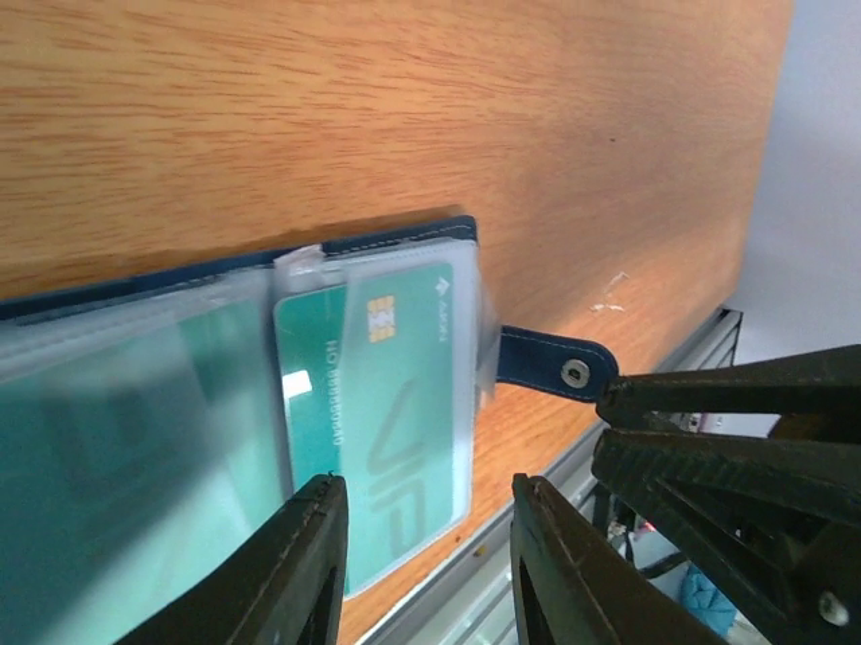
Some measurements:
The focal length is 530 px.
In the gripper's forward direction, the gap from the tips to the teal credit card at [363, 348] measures 4.2 cm.
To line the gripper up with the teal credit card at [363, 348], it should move 1.7 cm left and 0.9 cm up.
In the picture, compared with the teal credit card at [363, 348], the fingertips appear lower.
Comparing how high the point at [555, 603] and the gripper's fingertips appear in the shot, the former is lower.
